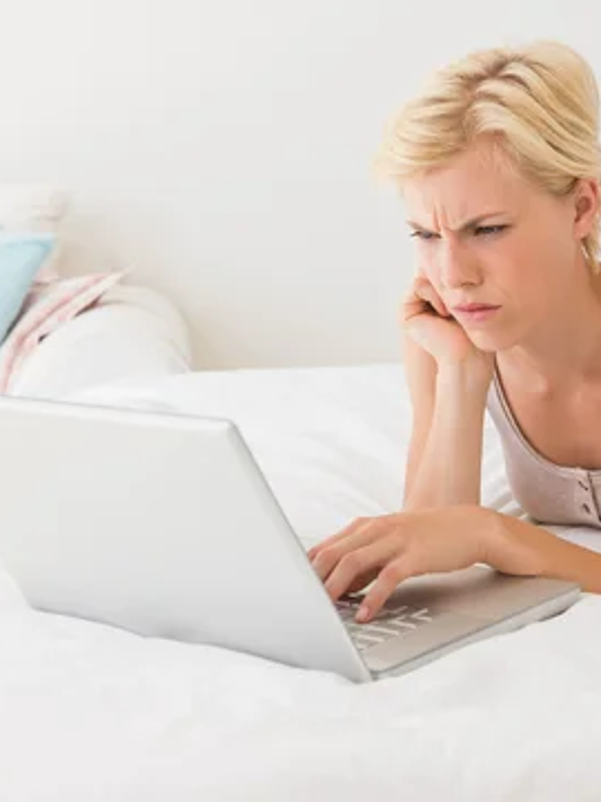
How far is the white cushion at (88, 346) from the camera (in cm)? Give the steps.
Opposite edges: (9, 379), (192, 343)
Real size ≈ 34.8 cm
Apparent size = √((192 − 9)² + (379 − 343)²) = 187 px
Focal length ≈ 1720 px
Distance = focal length × real size / apparent size = 1720 × 34.8 / 187 = 320.1 cm
